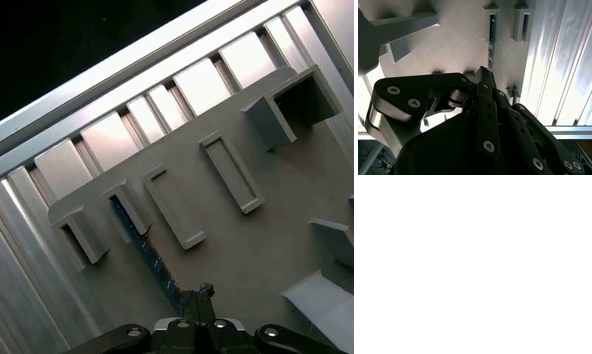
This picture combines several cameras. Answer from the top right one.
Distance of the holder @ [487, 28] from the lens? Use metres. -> 0.158 metres
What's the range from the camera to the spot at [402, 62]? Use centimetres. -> 20.3 centimetres
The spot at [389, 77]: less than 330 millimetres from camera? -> Yes
